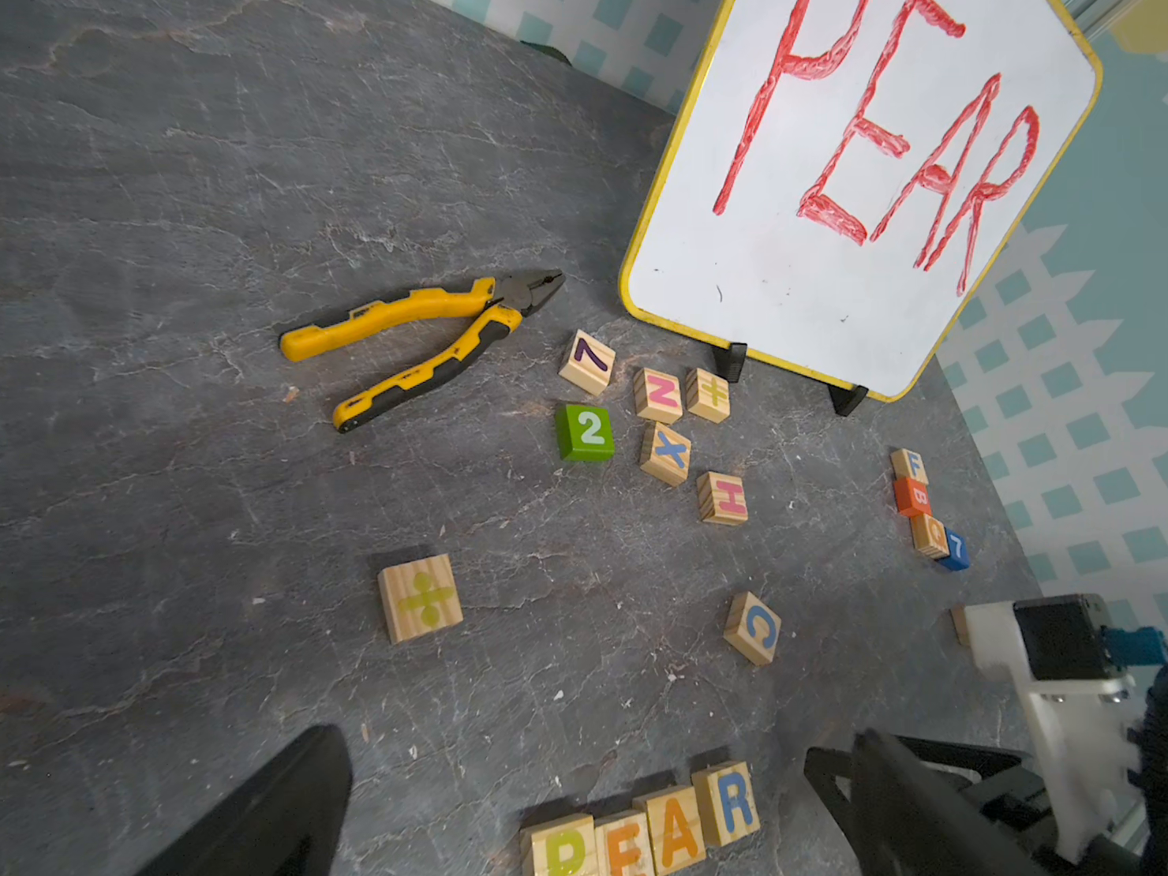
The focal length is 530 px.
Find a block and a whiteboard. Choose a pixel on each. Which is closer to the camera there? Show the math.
Block: pixel (421, 603), depth ≈ 23.2 cm
Whiteboard: pixel (863, 96), depth ≈ 34.5 cm
Depths: 23.2 < 34.5
Closer: block
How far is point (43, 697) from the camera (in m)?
0.173
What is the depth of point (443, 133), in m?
0.366
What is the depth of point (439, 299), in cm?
29.4
